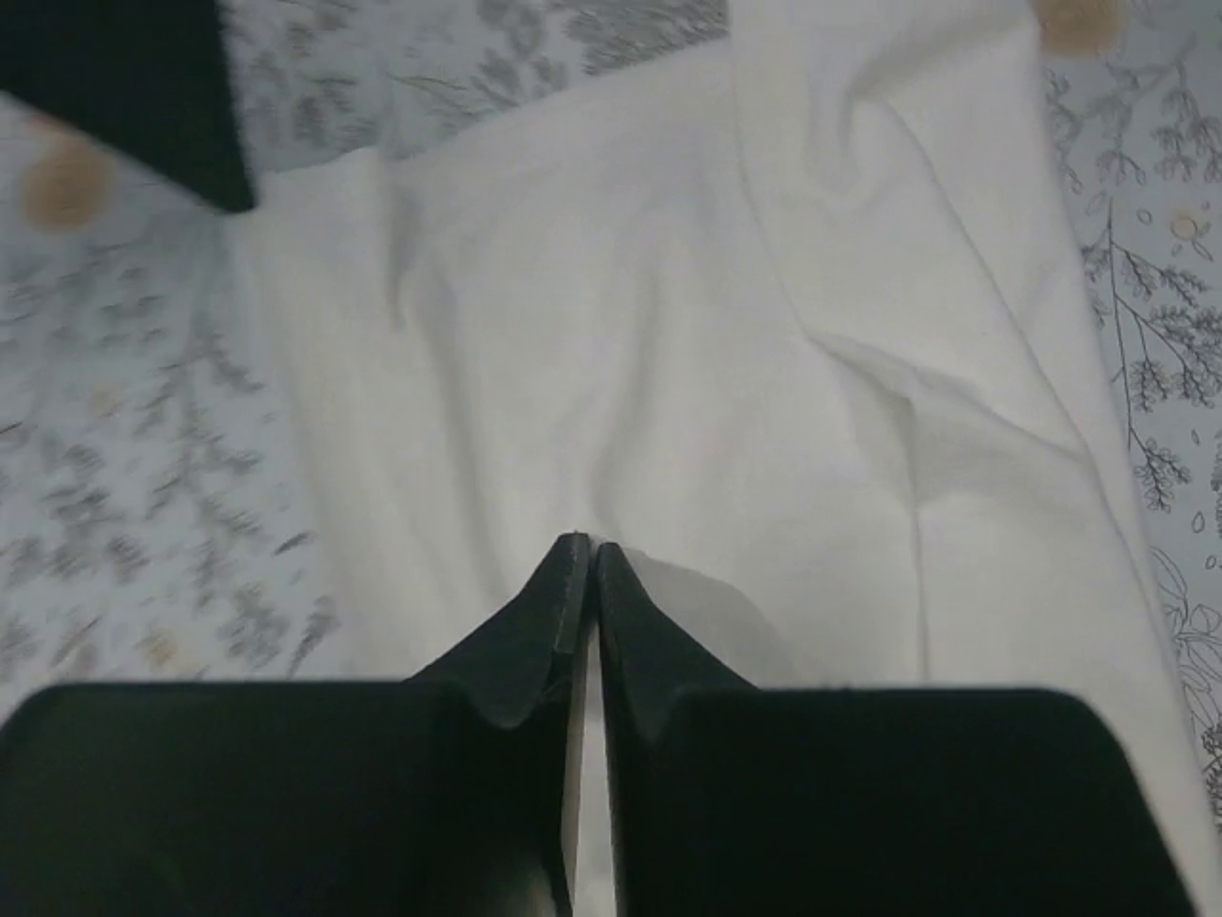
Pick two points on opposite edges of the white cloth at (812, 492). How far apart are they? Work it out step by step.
Real span ≈ 27.2 cm
Edges: (345, 597), (1116, 425)
Span in pixels = √((1116 - 345)² + (597 - 425)²) = 790 px
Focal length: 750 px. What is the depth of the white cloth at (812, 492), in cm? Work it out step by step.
Distance from the camera = focal length × real span / span in pixels = 750 × 27.2 / 790 = 25.8 cm
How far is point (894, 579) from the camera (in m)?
0.248
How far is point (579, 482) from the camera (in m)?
0.263
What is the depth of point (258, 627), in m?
0.260
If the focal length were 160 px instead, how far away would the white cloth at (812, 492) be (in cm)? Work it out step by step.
Distance from the camera = focal length × real span / span in pixels = 160 × 27.2 / 790 = 5.5 cm
